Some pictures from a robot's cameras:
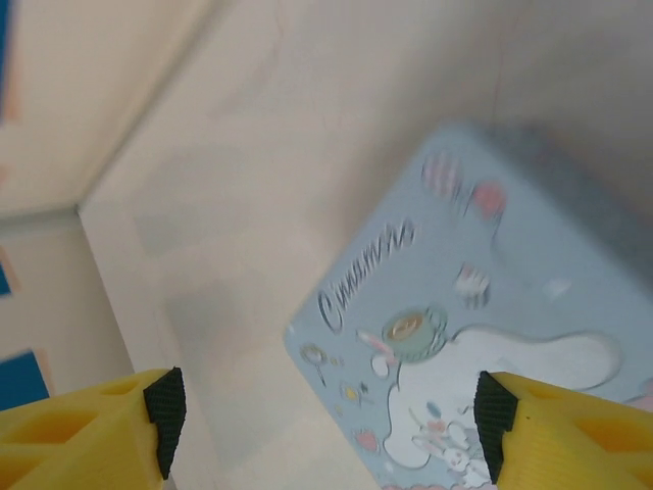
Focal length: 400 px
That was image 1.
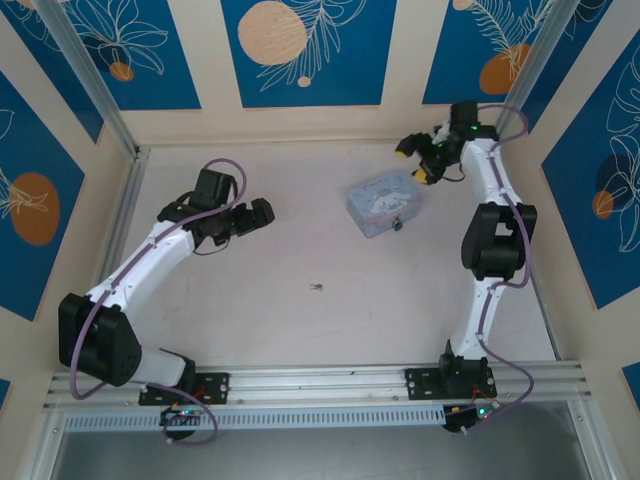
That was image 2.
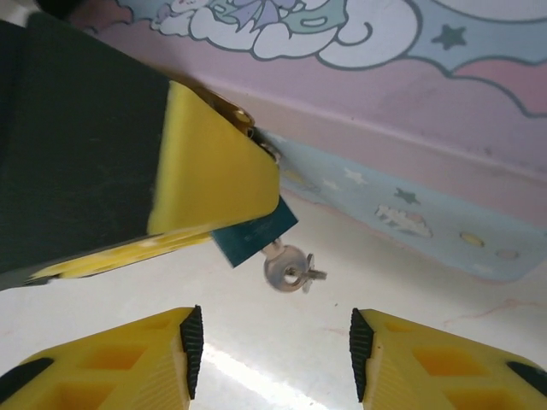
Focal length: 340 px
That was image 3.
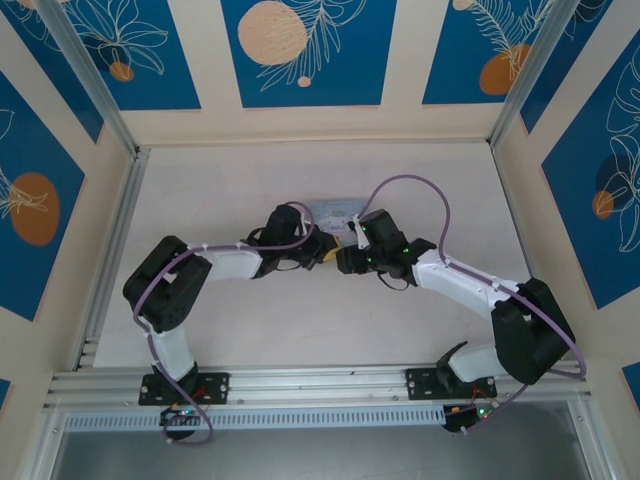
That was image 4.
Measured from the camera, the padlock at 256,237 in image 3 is 10cm away.
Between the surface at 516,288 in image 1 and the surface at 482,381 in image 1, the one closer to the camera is the surface at 482,381 in image 1.
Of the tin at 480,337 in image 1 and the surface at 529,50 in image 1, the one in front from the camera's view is the tin at 480,337 in image 1.
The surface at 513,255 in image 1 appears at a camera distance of 14cm.
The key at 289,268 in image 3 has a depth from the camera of 11cm.
